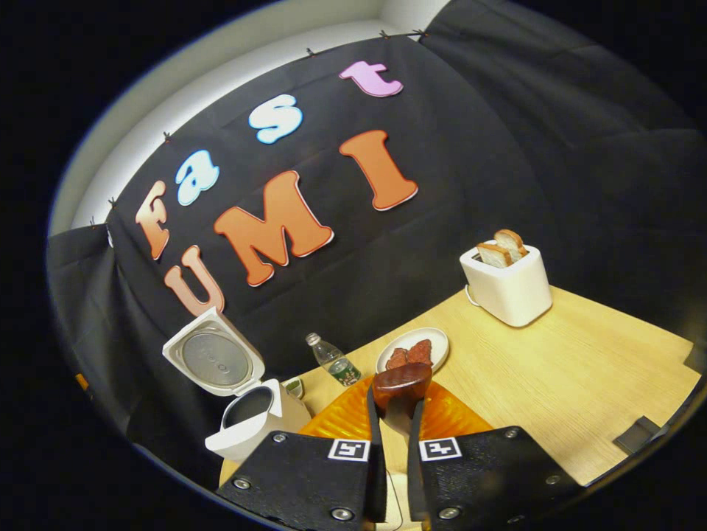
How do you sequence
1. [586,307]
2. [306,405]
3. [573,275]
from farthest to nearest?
[573,275] → [306,405] → [586,307]

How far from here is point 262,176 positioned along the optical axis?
0.720 meters

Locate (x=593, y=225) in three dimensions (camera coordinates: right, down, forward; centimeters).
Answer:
(81.5, -17.2, 47.9)

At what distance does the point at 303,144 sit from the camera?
69.7 centimetres

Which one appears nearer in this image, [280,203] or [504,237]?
[504,237]

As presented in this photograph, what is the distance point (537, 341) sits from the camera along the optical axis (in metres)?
0.335

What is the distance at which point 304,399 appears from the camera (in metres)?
0.615

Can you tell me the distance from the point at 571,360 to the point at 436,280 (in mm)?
564

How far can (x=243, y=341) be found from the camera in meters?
0.505

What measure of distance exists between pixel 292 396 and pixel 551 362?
0.578 m

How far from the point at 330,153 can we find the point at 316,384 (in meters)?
0.858

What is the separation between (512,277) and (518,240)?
9.1 cm

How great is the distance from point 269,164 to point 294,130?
16.2 centimetres

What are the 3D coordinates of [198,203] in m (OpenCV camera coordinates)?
(-0.613, -0.268, 0.737)

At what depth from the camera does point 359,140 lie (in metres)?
0.690

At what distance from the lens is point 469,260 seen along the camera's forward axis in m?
0.506

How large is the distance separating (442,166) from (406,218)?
9.82 inches

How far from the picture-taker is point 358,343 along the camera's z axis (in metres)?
0.834

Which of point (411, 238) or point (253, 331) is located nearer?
point (411, 238)

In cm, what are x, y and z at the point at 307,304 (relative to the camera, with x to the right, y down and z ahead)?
(-16.5, 15.5, 80.7)

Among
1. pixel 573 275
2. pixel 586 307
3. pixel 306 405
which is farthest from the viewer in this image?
pixel 573 275

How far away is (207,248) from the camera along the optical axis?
0.768m
